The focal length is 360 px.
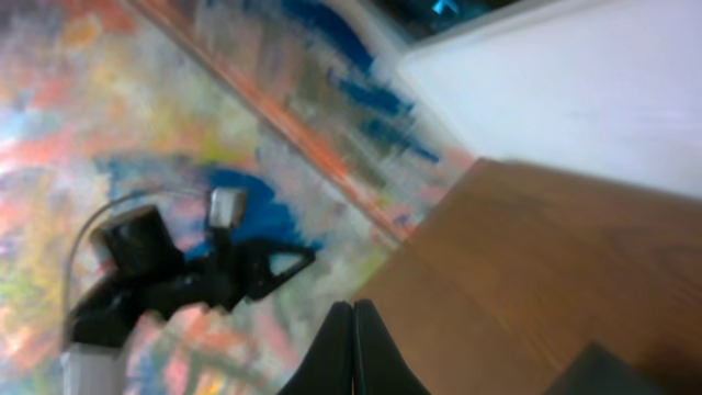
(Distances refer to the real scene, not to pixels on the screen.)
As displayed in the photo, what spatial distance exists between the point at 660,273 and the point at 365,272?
0.97 meters

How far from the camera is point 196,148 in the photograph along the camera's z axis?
118.7 cm

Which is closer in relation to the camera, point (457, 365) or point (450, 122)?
point (457, 365)

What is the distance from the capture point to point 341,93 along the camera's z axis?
1.24 m

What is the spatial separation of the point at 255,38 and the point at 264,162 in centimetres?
40.4

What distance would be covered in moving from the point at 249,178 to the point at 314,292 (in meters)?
0.51

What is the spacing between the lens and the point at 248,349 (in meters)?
1.39

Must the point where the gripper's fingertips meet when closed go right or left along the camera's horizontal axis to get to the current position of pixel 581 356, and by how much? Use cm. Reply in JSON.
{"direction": "right", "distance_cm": 30.4}

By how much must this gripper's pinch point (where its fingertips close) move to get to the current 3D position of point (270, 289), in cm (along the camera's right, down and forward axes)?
(-8.5, 6.7, 29.5)

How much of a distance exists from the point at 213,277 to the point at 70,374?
0.21m

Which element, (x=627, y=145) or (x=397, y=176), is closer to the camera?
(x=627, y=145)

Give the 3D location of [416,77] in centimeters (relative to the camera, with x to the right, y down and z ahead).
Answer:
(23.1, -39.9, 119.7)

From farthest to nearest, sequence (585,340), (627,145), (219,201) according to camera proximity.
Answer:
(627,145) > (585,340) > (219,201)

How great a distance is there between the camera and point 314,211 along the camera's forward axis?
4.321ft

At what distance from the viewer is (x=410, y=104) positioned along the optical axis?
1.29m

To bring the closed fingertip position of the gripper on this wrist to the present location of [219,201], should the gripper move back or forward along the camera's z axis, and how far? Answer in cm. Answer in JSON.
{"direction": "forward", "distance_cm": 28.0}

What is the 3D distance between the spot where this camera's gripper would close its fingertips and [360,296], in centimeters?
104.9

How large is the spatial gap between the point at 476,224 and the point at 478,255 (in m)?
0.11

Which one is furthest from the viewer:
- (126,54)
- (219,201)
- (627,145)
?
(126,54)

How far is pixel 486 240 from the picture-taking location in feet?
2.81

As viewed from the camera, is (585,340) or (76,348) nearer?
(76,348)

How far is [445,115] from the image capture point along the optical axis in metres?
1.24

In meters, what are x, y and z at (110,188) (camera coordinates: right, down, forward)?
(-0.780, -0.025, 1.160)

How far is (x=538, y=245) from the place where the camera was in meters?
0.74

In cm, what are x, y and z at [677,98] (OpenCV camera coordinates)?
(45.1, -13.4, 48.3)

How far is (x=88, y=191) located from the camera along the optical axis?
1.15 metres

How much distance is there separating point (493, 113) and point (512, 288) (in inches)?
18.53
